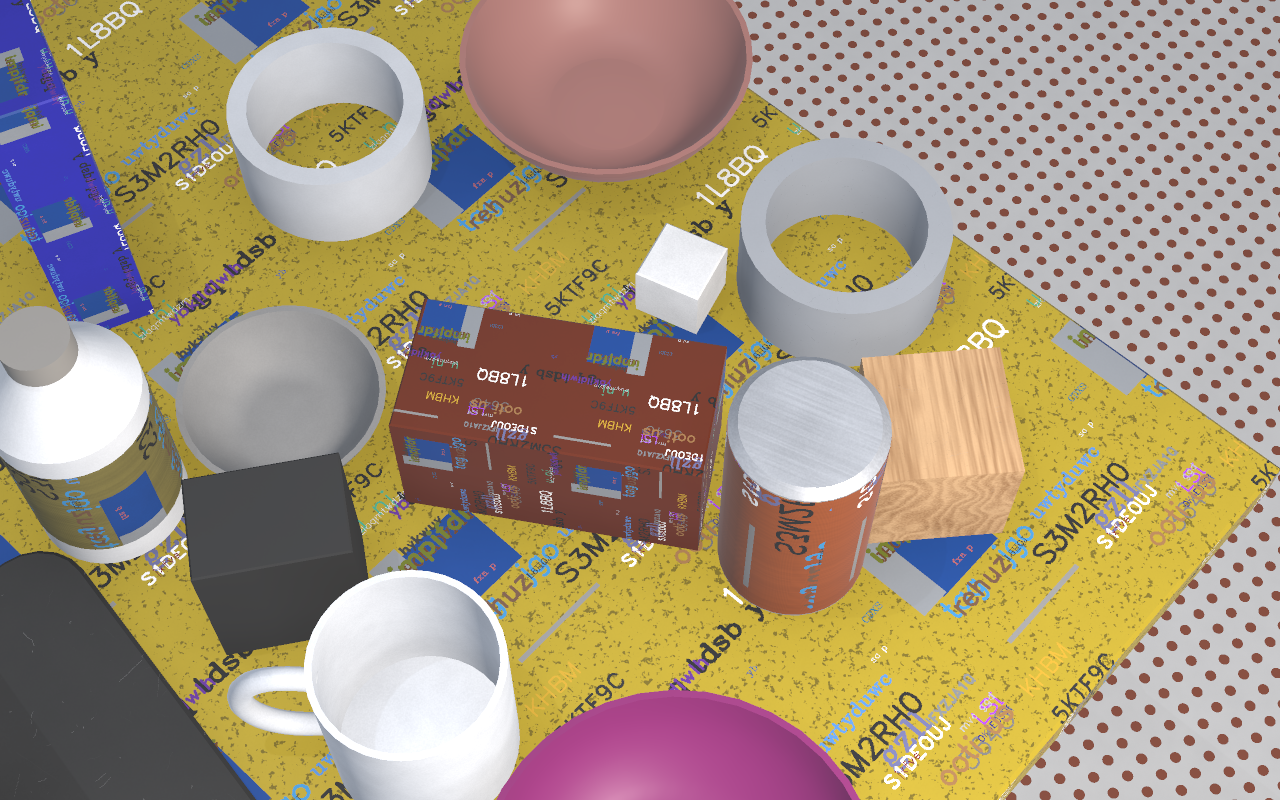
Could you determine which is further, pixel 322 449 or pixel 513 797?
pixel 322 449

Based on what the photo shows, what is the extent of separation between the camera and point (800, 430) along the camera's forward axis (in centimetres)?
79.2

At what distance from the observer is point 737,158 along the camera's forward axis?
1006 millimetres

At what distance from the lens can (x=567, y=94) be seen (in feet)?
3.348

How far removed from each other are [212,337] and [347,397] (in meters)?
0.068

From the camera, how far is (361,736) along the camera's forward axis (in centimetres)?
85.3

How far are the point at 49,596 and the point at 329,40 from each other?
0.303 metres

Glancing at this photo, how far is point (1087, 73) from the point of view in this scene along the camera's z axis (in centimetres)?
220.7

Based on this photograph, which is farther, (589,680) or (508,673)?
(589,680)

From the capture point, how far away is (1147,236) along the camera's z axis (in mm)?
2101

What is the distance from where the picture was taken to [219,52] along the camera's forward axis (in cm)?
103.9

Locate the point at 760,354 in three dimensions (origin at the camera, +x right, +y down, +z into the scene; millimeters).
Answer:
(58, -22, 950)

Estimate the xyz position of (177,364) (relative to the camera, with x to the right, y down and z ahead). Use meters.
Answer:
(-0.220, -0.017, 0.947)

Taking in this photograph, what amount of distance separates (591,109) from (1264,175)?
1.325m

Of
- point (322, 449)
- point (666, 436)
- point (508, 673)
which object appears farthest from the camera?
point (322, 449)

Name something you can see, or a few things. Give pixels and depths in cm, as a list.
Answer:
- mug [401, 691]: 86.3 cm

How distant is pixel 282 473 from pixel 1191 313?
1427 mm

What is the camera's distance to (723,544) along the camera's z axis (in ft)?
2.853
